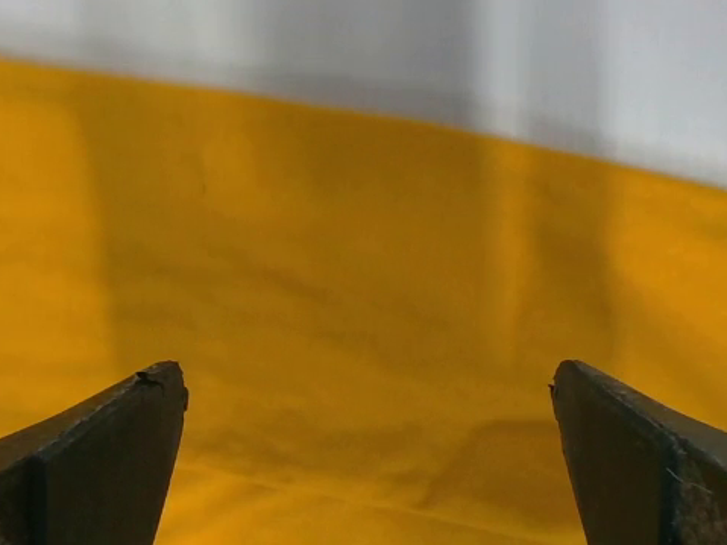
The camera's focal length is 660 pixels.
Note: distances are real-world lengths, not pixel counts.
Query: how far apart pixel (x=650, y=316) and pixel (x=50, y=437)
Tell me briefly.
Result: Somewhere around 168 mm.
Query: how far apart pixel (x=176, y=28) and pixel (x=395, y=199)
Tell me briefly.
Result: Somewhere around 79 mm.
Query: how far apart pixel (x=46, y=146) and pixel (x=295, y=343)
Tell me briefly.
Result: Somewhere around 92 mm.
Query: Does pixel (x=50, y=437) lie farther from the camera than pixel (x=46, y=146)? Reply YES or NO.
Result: NO
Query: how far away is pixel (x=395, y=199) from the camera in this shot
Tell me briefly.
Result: The camera is 194 mm from pixel (x=395, y=199).
